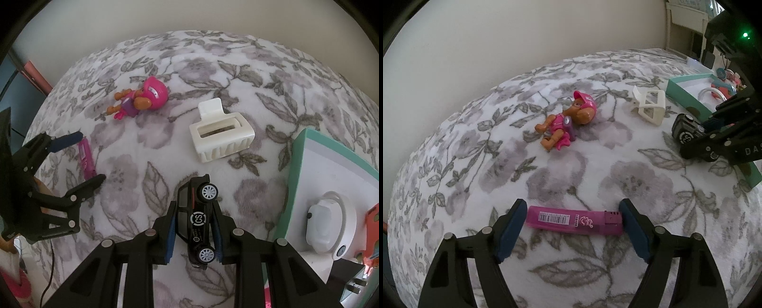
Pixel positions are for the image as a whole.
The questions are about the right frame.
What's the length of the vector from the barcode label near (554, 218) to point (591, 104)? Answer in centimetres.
12.7 centimetres
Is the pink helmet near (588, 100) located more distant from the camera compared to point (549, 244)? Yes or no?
yes
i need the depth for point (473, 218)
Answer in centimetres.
12.6 centimetres
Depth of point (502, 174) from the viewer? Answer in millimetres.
153 millimetres
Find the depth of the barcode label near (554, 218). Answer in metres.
0.110 metres
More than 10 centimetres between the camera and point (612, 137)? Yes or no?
yes
